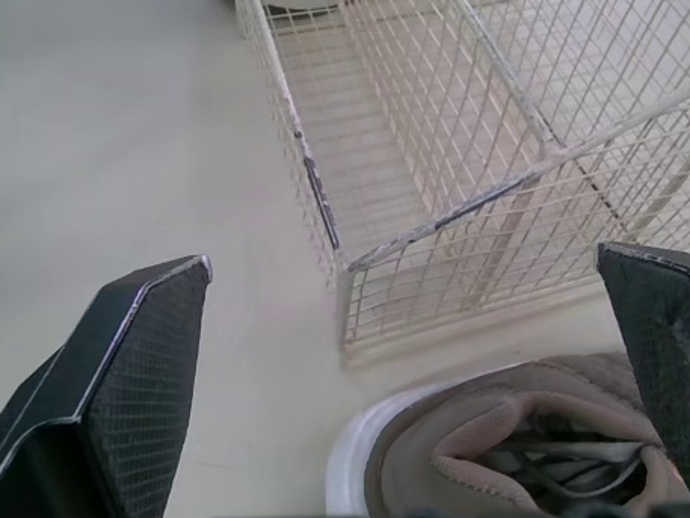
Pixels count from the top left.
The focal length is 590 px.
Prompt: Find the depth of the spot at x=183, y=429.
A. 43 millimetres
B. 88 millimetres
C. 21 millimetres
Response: B.

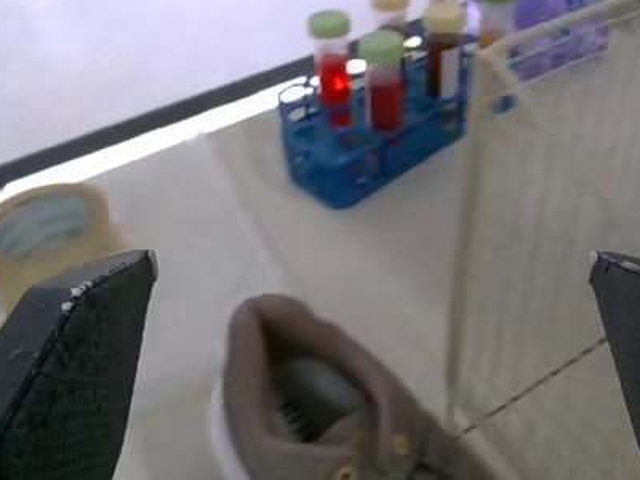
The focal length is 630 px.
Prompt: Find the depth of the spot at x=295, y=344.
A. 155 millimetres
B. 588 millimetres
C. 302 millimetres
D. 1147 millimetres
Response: C.

